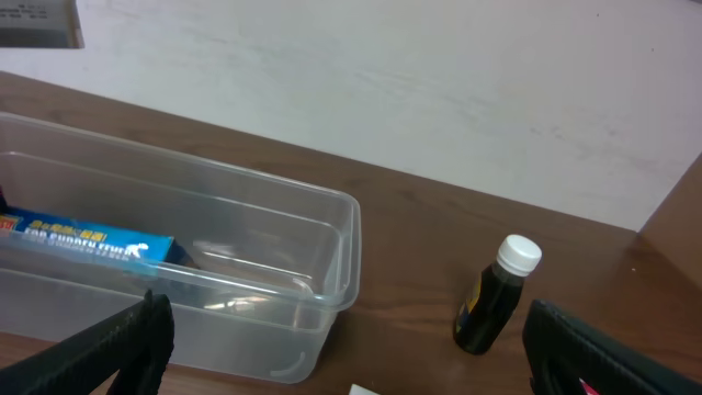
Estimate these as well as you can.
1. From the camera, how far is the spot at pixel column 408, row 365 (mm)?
294 mm.
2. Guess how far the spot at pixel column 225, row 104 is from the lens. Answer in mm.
580 mm.
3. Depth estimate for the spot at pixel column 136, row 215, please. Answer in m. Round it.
0.32 m.
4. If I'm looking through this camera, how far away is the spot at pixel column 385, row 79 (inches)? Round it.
22 in.
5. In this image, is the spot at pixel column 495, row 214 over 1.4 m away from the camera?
No.
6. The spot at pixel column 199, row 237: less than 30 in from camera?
Yes.
